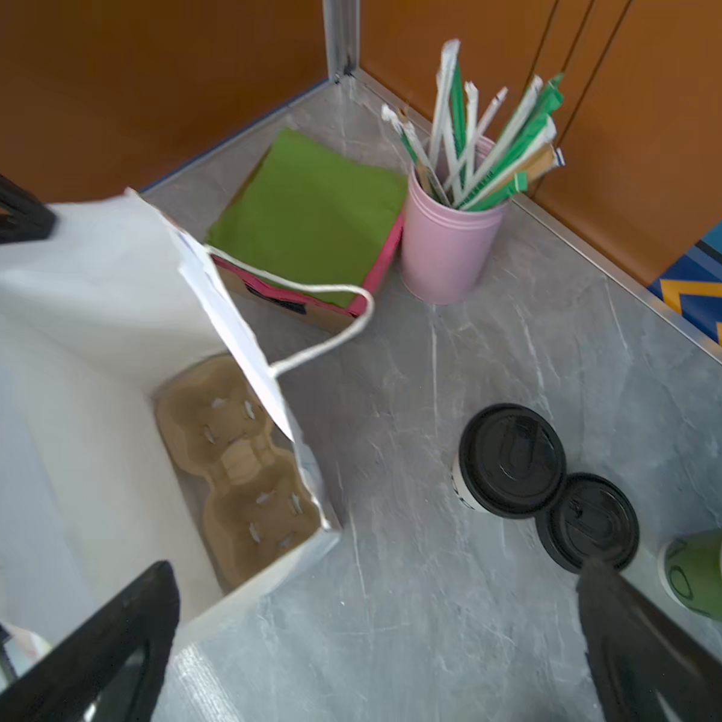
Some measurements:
Pushing the loose black lid leftward: does that bring it nearer the image centre? Answer in JSON.
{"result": "yes"}

If a printed copy of the photo were rotated by 180 degrees once, where would the takeout coffee be, right or left? Answer in JSON.
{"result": "left"}

